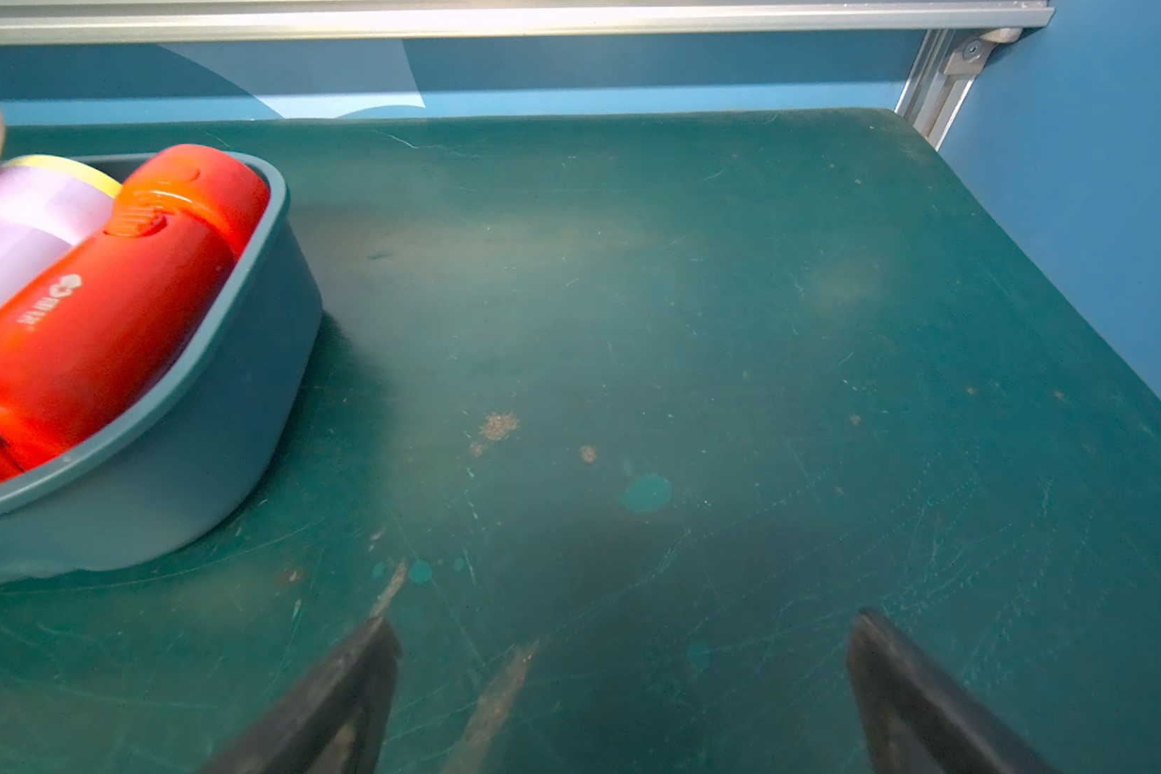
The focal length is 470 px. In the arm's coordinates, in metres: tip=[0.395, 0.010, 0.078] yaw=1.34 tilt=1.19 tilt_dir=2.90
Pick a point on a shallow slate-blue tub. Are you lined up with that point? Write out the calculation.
Shallow slate-blue tub: at (115, 503)
Spot straight below the gripper: (616, 726)
Offset right in the picture ≈ -0.146 m
Offset up in the picture ≈ 0.042 m
Picture right, in the arm's axes = (cos(yaw), sin(yaw)) = (cos(1.34), sin(1.34)) = (0.229, 0.973)
Picture up, in the arm's axes = (-sin(yaw), cos(yaw)) = (-0.973, 0.229)
Move = offset right × picture right + offset up × picture up = -0.146 × (0.229, 0.973) + 0.042 × (-0.973, 0.229) = (-0.074, -0.132) m
New position = tip + move = (0.395, 0.010) + (-0.074, -0.132) = (0.321, -0.122) m
Length of the move = √((-0.074)² + (-0.132)²) = 0.151 m
Lined up (within 0.02 m)? 0.151 ≥ 0.02, so no
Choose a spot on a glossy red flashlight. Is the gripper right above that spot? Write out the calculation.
Glossy red flashlight: at (78, 345)
Spot straight below the gripper: (616, 726)
Offset right in the picture ≈ -0.150 m
Offset up in the picture ≈ 0.069 m
Picture right, in the arm's axes = (cos(yaw), sin(yaw)) = (cos(1.34), sin(1.34)) = (0.229, 0.973)
Picture up, in the arm's axes = (-sin(yaw), cos(yaw)) = (-0.973, 0.229)
Move = offset right × picture right + offset up × picture up = -0.150 × (0.229, 0.973) + 0.069 × (-0.973, 0.229) = (-0.101, -0.130) m
New position = tip + move = (0.395, 0.010) + (-0.101, -0.130) = (0.294, -0.120) m
Length of the move = √((-0.101)² + (-0.130)²) = 0.165 m
Lined up (within 0.02 m)? 0.165 ≥ 0.02, so no
